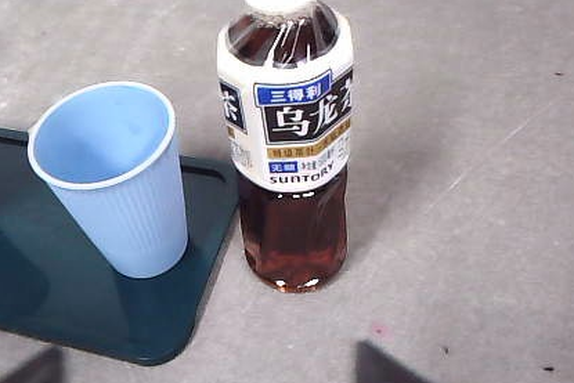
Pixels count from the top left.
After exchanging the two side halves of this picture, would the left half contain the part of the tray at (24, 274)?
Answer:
no
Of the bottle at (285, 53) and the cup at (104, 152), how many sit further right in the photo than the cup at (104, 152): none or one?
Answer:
one
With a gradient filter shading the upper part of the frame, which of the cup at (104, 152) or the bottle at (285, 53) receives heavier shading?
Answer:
the bottle
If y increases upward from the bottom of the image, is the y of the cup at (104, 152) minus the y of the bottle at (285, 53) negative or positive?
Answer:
negative
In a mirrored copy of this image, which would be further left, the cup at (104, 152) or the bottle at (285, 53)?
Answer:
the bottle
